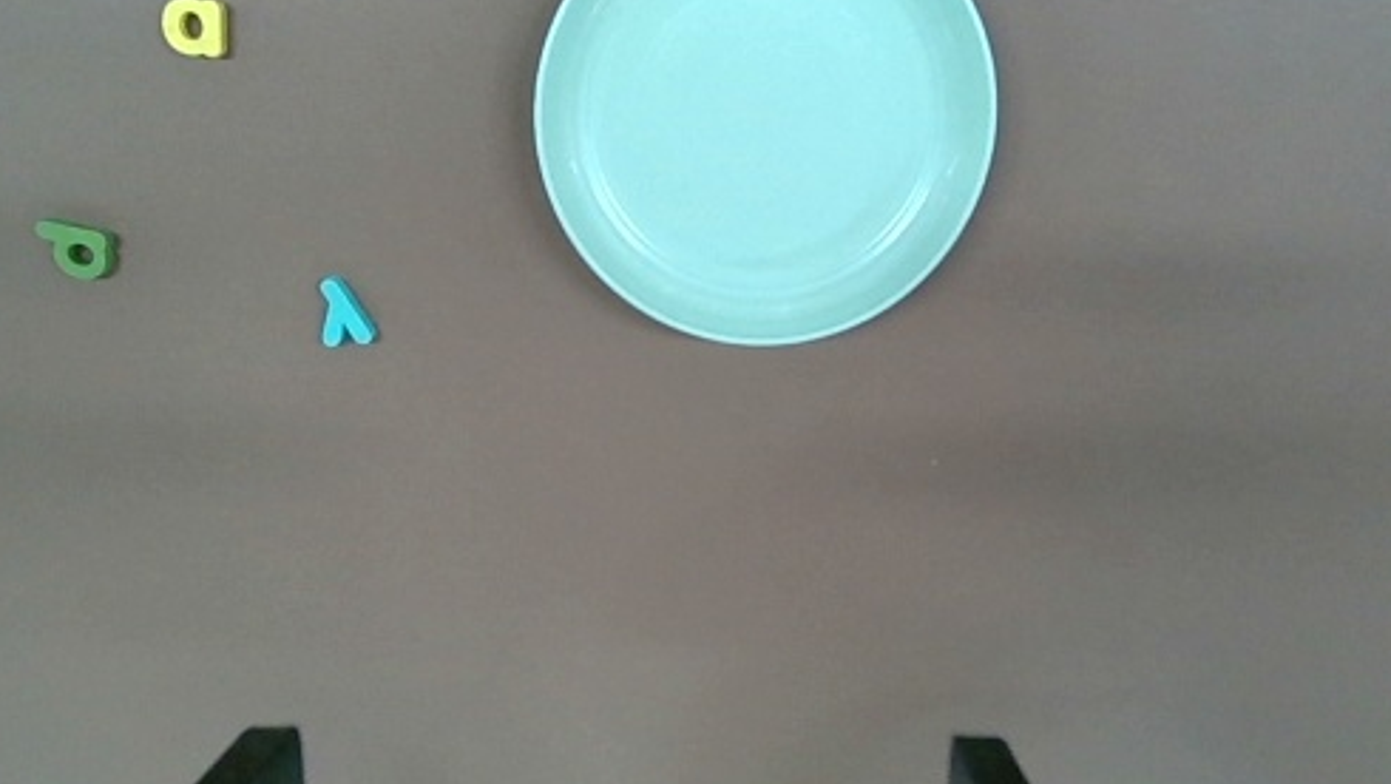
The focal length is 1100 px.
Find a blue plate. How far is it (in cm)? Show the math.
Pixel: (767, 83)
Edge pixels: (537, 109), (994, 109)
Apparent span = 994 - 537 = 457 px
True span ~ 19.7 cm
Distance = focal length * true span / apparent span = 1100 * 19.7 / 457 = 47.4 cm
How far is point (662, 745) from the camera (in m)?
0.604
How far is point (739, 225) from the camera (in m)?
0.506
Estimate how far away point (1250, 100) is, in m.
0.497
